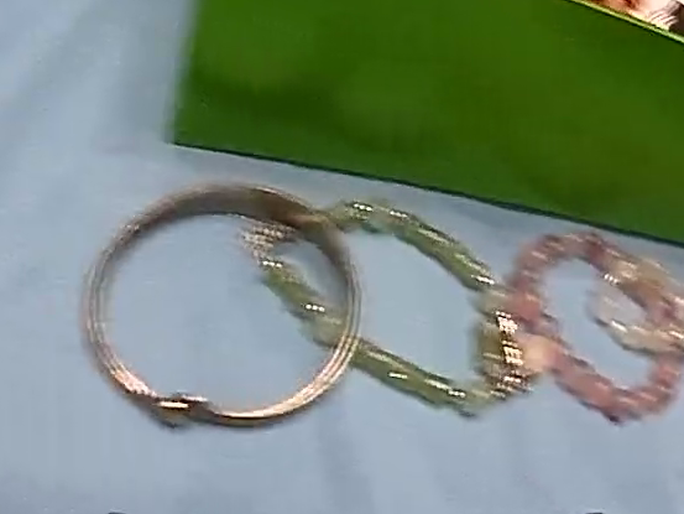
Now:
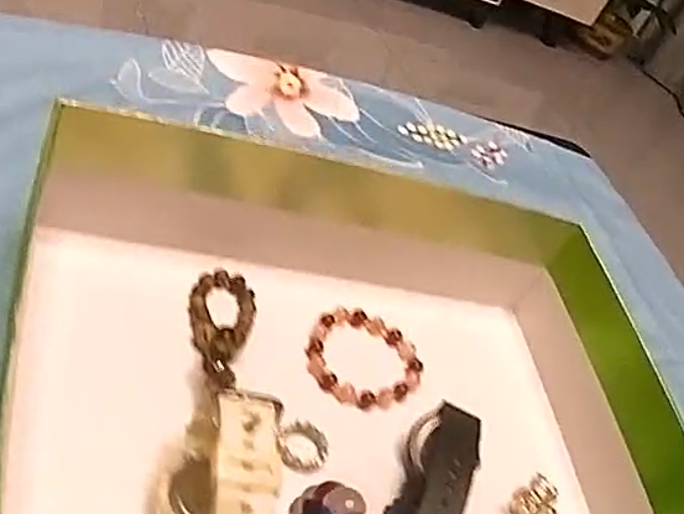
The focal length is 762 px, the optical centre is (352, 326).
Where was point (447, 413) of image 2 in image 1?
[682, 13]
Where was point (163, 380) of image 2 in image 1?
out of view
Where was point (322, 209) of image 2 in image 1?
out of view
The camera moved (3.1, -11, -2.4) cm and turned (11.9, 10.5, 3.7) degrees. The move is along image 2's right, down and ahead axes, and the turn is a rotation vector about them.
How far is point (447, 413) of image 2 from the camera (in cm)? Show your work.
In image 1: (682, 13)
Lens distortion: too large to triangulate
Depth by eye ≈ 32.5 cm
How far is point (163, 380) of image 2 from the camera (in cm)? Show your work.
In image 1: out of view, so can't triangulate
Depth by eye ≈ 30.6 cm
